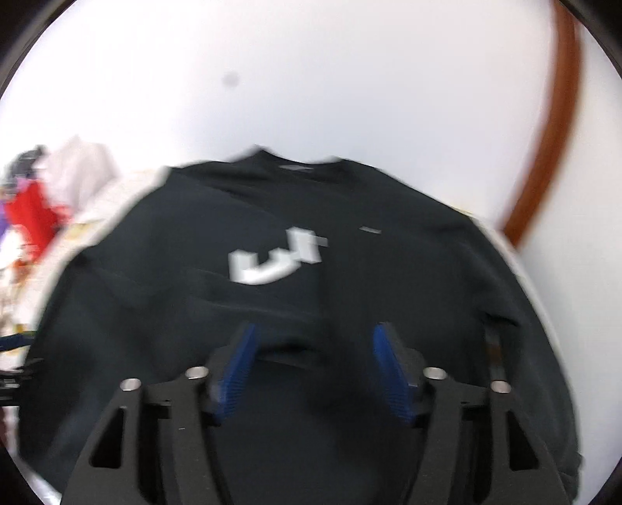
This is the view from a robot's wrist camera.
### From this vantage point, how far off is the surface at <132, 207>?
0.291 m.

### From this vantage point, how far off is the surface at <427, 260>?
0.287 m.

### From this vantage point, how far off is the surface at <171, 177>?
0.369 m.

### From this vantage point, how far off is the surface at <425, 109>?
0.330 m.

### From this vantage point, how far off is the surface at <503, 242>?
0.392 m.

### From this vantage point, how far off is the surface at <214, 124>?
0.370 m.

